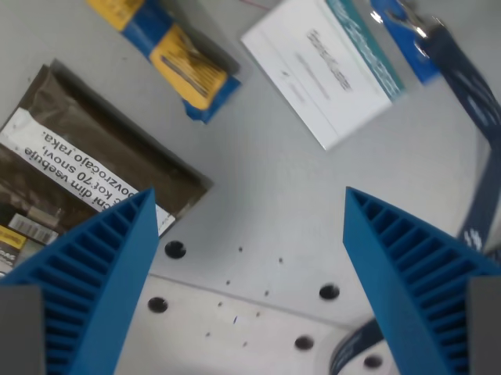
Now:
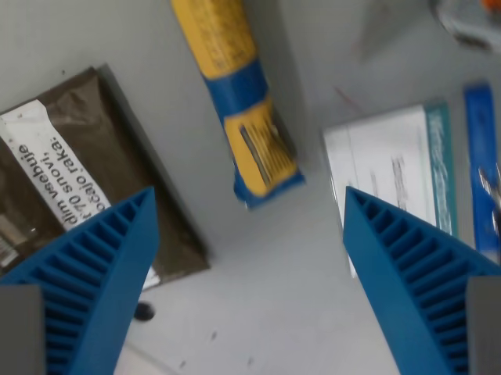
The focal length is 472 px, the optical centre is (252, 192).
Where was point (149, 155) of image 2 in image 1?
[118, 118]
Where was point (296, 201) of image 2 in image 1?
[248, 106]
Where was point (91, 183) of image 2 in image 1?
[86, 157]
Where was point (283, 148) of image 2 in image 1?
[207, 61]
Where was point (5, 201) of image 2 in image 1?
[31, 195]
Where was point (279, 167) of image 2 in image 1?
[209, 79]
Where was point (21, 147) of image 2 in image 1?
[26, 150]
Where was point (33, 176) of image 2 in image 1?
[44, 170]
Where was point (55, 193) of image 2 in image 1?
[65, 177]
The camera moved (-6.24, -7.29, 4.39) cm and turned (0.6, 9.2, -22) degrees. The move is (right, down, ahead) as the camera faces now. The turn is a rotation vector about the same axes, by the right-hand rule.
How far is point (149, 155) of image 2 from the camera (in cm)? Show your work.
Same point in image 1: (118, 118)
Lens distortion: small
Without the rotation = (118, 118) rotated by (-0.6, -9.2, 22) degrees = (73, 57)
Parallax in y = 57 − 155 = -98 px
Pixels from centre = 57 − 192 = -135 px
Depth = (focal length × move down − pixels from centre × move ahead) ÷ parallax = (472 × (-7.29) − (-135) × 4.39) ÷ (-98) = (-3440.88 − (-592.65)) ÷ (-98) = -2848.23 ÷ (-98) = 29.1 cm
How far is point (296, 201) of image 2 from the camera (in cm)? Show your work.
Same point in image 1: (248, 106)
Lens distortion: small
Without the rotation = (248, 106) rotated by (-0.6, -9.2, 22) degrees = (205, 101)
Parallax in y = 101 − 201 = -100 px
Pixels from centre = 101 − 192 = -91 px
Depth = (focal length × move down − pixels from centre × move ahead) ÷ parallax = (472 × (-7.29) − (-91) × 4.39) ÷ (-100) = (-3440.88 − (-399.49)) ÷ (-100) = -3041.39 ÷ (-100) = 30.4 cm
